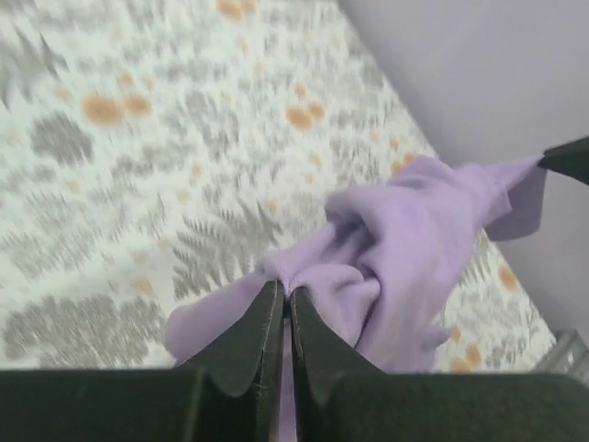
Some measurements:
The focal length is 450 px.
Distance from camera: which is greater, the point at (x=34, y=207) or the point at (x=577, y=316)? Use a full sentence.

Ranking the point at (x=34, y=207) and the point at (x=577, y=316) by depth, the farther comes out as the point at (x=577, y=316).

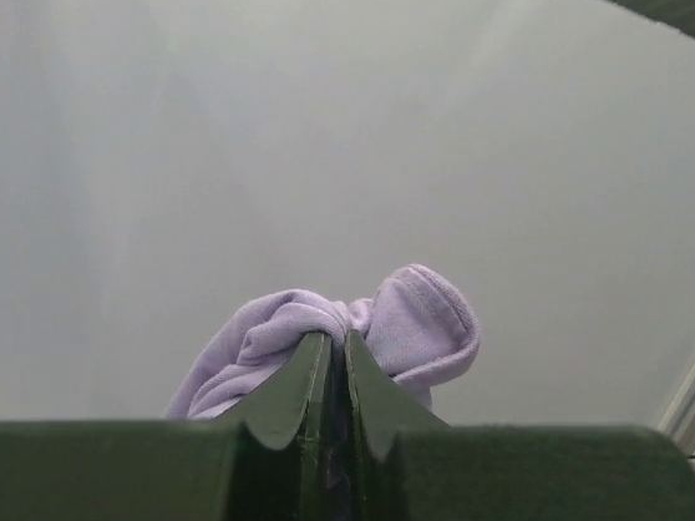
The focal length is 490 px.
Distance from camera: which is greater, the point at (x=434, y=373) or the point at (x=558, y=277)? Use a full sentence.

Ranking the point at (x=434, y=373) and the point at (x=558, y=277) by depth, the farther comes out as the point at (x=558, y=277).

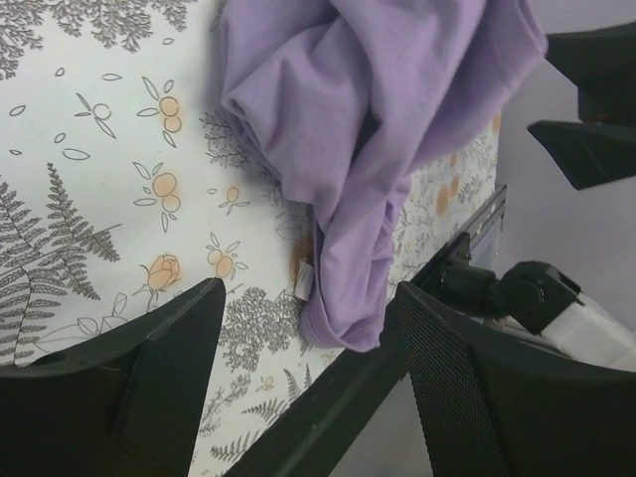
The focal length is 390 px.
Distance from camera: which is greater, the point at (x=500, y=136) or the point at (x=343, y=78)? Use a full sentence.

Ranking the point at (x=500, y=136) and the point at (x=343, y=78) by depth, the farther comes out as the point at (x=500, y=136).

